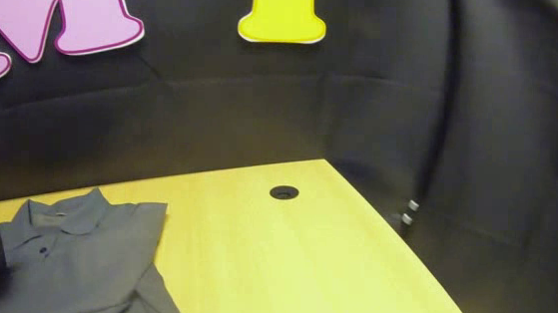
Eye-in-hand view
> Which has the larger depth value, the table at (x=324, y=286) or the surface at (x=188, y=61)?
The surface at (x=188, y=61)
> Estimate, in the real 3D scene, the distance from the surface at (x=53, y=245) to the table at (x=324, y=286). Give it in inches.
16.6 inches
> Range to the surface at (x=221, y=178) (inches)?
24.8 inches
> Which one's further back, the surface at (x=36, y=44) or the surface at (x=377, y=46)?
The surface at (x=377, y=46)
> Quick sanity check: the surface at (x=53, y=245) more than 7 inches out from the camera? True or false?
True
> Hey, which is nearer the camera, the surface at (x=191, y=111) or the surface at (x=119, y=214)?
The surface at (x=119, y=214)
